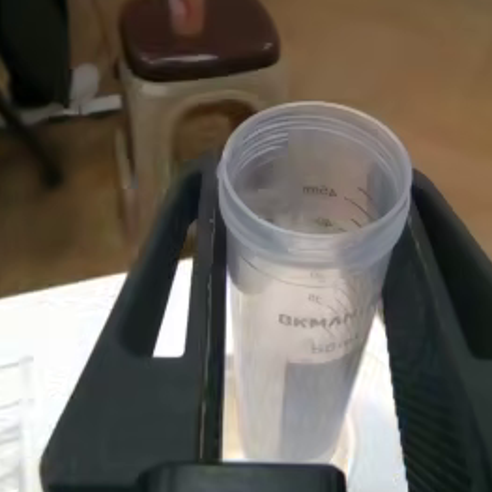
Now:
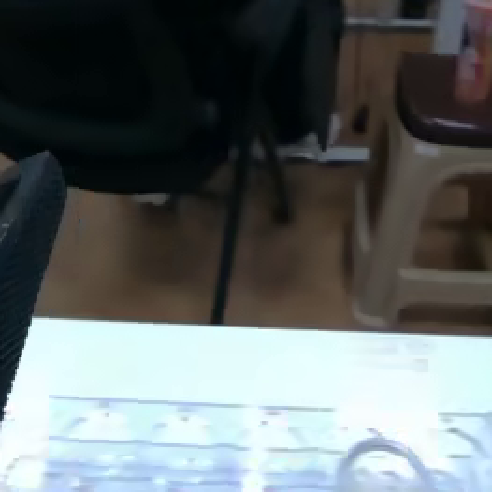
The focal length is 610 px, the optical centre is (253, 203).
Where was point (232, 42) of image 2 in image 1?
out of view
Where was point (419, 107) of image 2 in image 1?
[141, 50]
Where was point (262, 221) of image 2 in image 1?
[32, 188]
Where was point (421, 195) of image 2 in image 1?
[163, 134]
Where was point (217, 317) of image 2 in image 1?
out of view
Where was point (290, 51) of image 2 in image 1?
out of view
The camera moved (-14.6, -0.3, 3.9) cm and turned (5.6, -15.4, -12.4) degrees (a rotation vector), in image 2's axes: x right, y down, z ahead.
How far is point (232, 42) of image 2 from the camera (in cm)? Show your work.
Same point in image 1: out of view, so can't triangulate
Estimated depth ≈ 89.5 cm
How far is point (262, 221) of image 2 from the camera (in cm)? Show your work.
Same point in image 1: (32, 188)
Lens distortion: small
Corrected for the turn = (32, 188) rotated by (-5.6, 15.4, 12.4) degrees = (205, 219)
Parallax in x = 205 - 262 = -57 px
Pixels from centre = 205 - 253 = -48 px
Depth = (focal length * move right - pixels from centre * move ahead) / parallax = (610 * (-14.6) - (-48) * 3.9) / (-57) = (-8906 - (-187.2)) / (-57) = -8718.8 / (-57) = 153.0 cm
